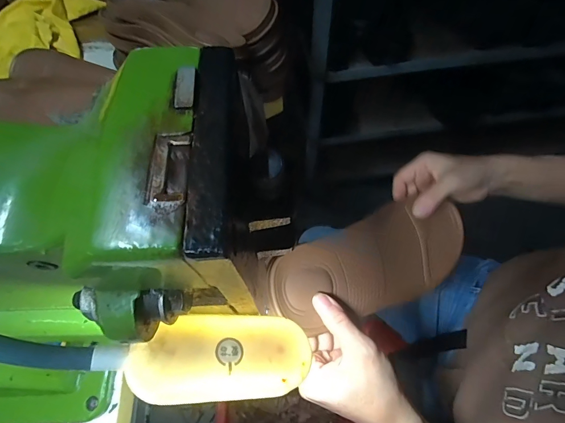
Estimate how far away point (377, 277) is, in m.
0.333
